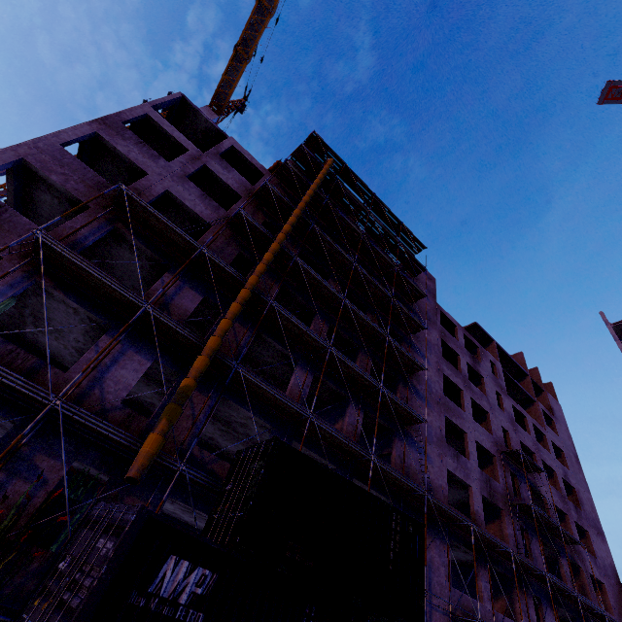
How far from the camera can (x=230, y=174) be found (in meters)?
20.5

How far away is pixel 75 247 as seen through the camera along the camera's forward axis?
40.4 feet

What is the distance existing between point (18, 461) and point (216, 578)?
6.96m

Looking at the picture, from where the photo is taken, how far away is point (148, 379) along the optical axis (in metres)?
15.4

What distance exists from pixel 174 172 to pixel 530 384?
45927 millimetres

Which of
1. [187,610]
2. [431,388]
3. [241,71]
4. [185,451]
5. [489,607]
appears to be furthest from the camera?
[241,71]

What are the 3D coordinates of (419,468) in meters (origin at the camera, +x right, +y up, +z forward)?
(6.68, -9.74, 19.17)

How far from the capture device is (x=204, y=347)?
1120 cm

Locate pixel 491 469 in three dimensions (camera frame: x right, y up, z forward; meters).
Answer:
(14.95, -13.18, 25.80)

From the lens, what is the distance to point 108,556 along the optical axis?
5270 mm

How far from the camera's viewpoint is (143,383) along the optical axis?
15898 mm

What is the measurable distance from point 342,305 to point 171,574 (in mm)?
14748

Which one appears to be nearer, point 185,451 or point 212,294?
point 185,451

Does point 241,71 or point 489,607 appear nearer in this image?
point 489,607

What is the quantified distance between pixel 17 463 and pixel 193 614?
6.92 m

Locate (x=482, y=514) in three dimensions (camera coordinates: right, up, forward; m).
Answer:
(11.64, -13.82, 21.11)

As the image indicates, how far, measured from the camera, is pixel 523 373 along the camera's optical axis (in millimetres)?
41031

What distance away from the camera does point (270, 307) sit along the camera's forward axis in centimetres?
1566

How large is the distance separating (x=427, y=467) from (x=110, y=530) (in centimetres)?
1659

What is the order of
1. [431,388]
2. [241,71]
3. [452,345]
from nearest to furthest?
[431,388], [452,345], [241,71]

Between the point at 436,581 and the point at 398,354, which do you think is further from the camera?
the point at 398,354

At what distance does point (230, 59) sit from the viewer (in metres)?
38.5

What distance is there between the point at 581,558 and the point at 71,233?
4386 centimetres
